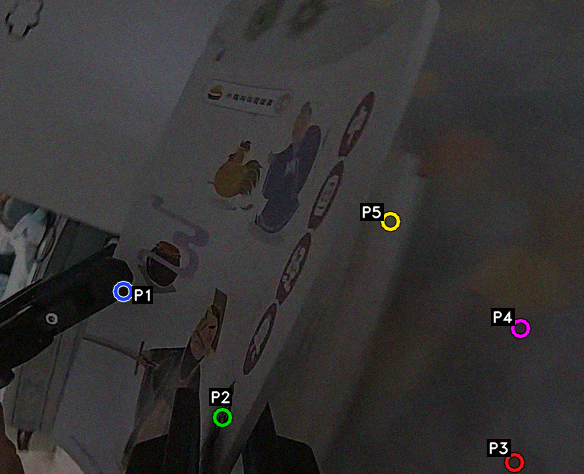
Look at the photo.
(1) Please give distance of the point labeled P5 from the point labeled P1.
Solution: Approximately 0.156 m.
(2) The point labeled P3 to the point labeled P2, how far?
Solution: The distance is about 0.149 m.
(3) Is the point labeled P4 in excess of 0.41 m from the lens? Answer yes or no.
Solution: no
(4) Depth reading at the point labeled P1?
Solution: The point labeled P1 sits about 0.190 m away.
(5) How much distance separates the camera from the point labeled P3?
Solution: About 0.174 m.
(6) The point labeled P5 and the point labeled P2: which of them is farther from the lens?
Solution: Farther: the point labeled P5
